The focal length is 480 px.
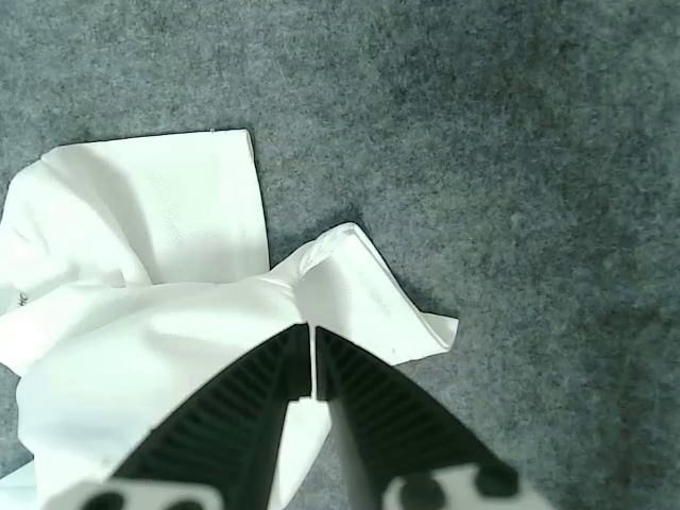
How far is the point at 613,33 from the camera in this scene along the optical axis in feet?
0.665

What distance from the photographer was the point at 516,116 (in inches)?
8.36

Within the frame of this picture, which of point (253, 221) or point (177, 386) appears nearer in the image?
point (177, 386)

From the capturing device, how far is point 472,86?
211 mm

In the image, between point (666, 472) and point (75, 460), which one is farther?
point (666, 472)

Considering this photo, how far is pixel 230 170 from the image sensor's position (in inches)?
8.84

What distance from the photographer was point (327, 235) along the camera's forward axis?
21.0cm

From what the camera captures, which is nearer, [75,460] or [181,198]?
[75,460]

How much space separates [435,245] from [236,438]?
6.15 inches

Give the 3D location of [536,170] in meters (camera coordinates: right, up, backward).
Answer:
(0.089, 0.038, -0.216)

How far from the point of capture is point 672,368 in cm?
22.9

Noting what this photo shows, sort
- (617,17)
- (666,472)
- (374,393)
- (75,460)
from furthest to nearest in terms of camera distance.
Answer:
(666,472) > (617,17) > (75,460) > (374,393)

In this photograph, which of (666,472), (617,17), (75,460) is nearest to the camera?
(75,460)

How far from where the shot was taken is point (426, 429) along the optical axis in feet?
0.303

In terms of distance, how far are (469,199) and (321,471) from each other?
0.522 ft

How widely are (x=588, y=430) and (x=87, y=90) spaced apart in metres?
0.291

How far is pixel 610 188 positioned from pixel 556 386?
97mm

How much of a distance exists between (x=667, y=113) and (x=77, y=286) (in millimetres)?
269

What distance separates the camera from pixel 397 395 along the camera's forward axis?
0.338ft

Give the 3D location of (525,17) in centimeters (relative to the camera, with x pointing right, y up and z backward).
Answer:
(7.9, 10.1, -20.4)

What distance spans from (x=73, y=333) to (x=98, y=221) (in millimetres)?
49

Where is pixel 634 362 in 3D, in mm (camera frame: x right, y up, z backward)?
(141, -51, -230)

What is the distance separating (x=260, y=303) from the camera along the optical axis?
19.6cm
